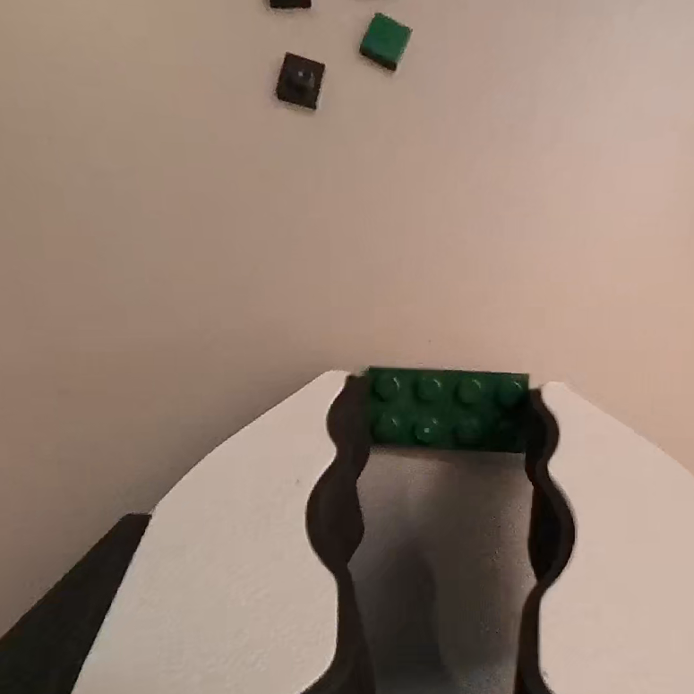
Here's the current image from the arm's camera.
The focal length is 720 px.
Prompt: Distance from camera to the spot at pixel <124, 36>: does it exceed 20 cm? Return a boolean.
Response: false

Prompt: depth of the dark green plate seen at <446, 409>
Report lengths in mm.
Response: The camera is 141 mm from the dark green plate seen at <446, 409>.

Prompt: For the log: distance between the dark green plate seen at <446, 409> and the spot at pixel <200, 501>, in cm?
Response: Close to 6.0 cm.

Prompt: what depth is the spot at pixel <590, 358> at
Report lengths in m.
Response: Its depth is about 0.147 m.

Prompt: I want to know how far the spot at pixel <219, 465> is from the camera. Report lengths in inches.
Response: That's 4.1 in.

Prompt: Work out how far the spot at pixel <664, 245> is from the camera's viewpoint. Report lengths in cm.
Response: About 14.9 cm.

